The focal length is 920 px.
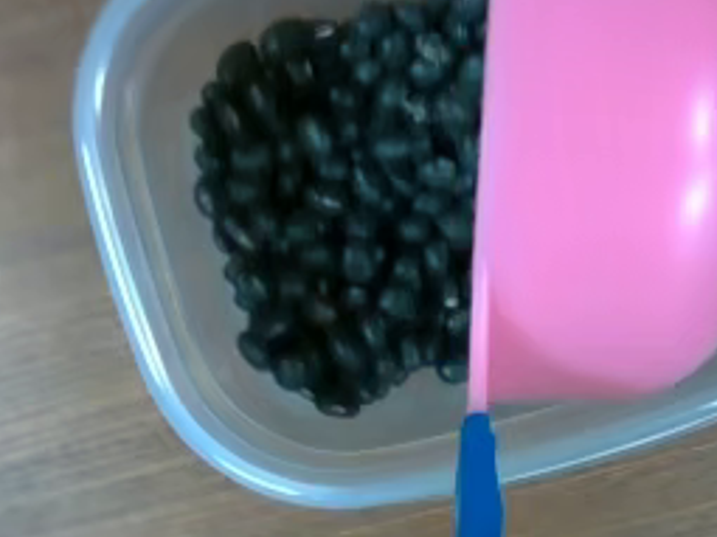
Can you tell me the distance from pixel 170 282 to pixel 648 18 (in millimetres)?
120

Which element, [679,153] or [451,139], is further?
[451,139]

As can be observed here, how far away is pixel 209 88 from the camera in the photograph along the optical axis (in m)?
0.208

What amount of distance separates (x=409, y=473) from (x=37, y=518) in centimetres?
12.6

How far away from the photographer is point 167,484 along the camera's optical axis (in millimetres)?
253

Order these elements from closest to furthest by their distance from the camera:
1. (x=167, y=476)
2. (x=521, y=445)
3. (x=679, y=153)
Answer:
(x=679, y=153) → (x=521, y=445) → (x=167, y=476)

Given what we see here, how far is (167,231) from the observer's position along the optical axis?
0.190m

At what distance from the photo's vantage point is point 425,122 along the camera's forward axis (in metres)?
0.217

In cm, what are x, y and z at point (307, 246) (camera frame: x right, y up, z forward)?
(-1.1, 0.5, 21.3)

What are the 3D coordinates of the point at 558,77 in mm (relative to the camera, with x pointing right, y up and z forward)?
(21, 20, 92)

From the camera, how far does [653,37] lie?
0.299 ft

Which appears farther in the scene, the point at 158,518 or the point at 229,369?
the point at 158,518

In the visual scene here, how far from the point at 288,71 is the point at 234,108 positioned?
1.5 centimetres

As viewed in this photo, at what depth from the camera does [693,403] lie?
0.173 m

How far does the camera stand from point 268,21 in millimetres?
204

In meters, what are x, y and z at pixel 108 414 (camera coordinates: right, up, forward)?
(-0.065, -0.039, 0.253)

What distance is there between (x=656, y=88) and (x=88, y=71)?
0.389 ft

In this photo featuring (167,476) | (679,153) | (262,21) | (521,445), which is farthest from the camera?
(167,476)

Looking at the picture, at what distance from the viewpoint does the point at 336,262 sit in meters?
0.215

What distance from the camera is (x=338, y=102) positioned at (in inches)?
8.51

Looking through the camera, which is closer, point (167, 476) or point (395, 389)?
point (395, 389)

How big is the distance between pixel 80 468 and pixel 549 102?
199 mm

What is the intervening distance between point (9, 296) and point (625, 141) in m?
0.202
